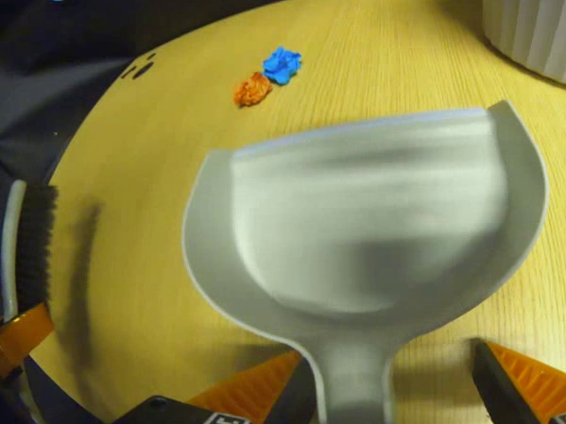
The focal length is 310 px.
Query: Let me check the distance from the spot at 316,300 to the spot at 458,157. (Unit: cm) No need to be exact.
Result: Around 12 centimetres
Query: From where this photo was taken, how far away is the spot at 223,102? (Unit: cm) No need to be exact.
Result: Around 29 centimetres
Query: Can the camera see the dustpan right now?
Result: Yes
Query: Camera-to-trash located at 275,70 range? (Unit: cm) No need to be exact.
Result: Around 26 centimetres
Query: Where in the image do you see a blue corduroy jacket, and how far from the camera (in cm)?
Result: I can't see the blue corduroy jacket here.
